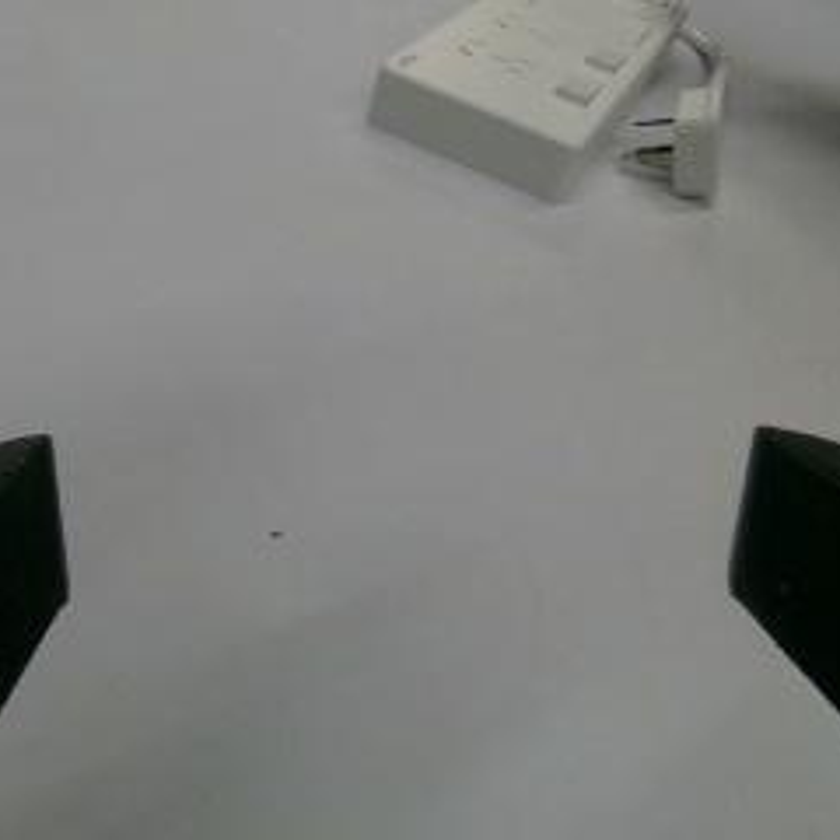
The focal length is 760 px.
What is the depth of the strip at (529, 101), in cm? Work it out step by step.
Real size: about 15.1 cm
Opposite edges: (372, 101), (722, 101)
Apparent size = 722 - 372 = 350 px
Depth = focal length * real size / apparent size = 760 * 15.1 / 350 = 32.8 cm
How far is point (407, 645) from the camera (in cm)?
16.4
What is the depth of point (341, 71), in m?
0.35
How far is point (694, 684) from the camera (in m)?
0.17
